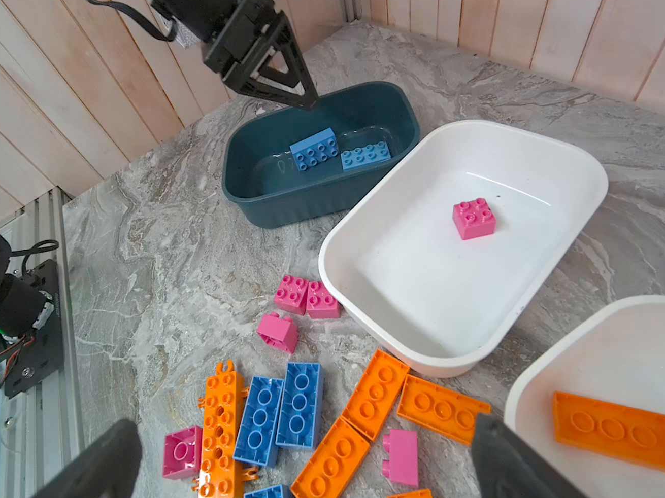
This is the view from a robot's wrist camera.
- When the orange lego seen at column 625, row 433 is moved over to the white rounded plastic tub seen at column 435, row 291, does it end up farther from the camera or closer to it?
= farther
- Which horizontal side of the orange brick seen at column 381, row 382 does the robot's hand occupy in the photo?
= left
- The white rounded plastic tub seen at column 435, row 291 left of gripper?
= nope
- Horizontal direction for moving the orange lego seen at column 625, row 433 to the orange brick seen at column 381, row 382? (left/right)
= left
- To bring the white rounded plastic tub seen at column 435, row 291 over to the orange brick seen at column 381, row 382, does the robot need to move it down or up in the image?
= down
- Say the robot moves its gripper 10 in forward in the direction it's pointing. Would the fingertips end up short of where they'd be level with the orange brick seen at column 381, row 382?
= nope
